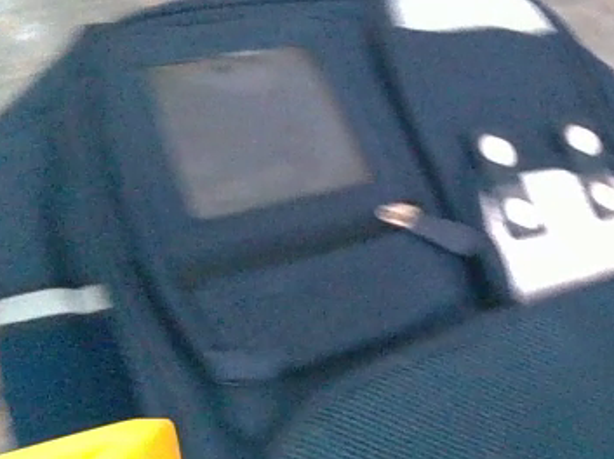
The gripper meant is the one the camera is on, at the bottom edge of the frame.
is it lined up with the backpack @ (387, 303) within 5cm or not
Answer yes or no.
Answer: no
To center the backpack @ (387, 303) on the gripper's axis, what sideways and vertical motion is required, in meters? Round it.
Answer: left: 0.01m, then down: 0.09m
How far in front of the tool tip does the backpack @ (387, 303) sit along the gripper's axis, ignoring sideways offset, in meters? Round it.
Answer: about 0.17m
